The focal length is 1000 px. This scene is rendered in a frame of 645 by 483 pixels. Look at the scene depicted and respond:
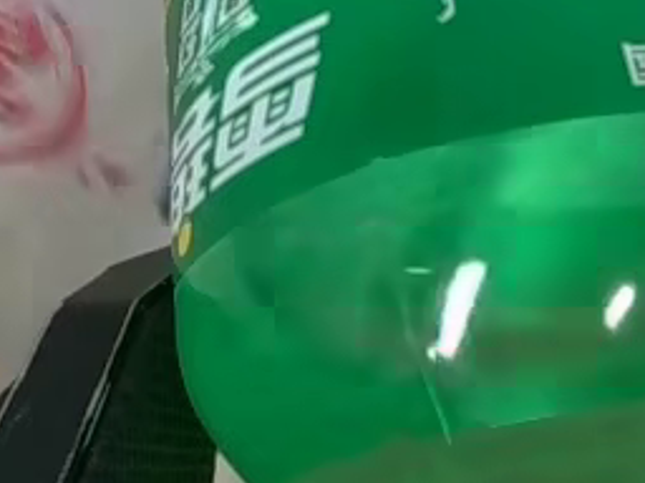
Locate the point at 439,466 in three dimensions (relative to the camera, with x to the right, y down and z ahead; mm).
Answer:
(8, 15, 65)

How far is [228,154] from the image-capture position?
7.1cm

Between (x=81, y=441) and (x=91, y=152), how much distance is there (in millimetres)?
101

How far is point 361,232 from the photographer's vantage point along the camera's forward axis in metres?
0.064

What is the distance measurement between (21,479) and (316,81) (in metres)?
0.032

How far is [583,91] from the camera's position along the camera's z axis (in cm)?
6.1

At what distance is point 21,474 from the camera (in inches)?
2.65

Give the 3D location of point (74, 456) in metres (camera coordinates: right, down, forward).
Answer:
(-0.016, 0.014, 0.068)

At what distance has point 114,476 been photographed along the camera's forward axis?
0.231ft

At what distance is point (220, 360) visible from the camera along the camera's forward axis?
0.228ft

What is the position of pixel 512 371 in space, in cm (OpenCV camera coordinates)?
(1.2, 0.8, 6.3)

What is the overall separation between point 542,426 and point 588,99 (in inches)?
0.83

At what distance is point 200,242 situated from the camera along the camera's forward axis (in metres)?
0.071

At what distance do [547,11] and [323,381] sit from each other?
28 mm

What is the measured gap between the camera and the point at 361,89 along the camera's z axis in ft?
0.215

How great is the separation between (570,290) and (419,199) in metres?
0.011

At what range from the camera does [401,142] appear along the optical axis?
0.063 m
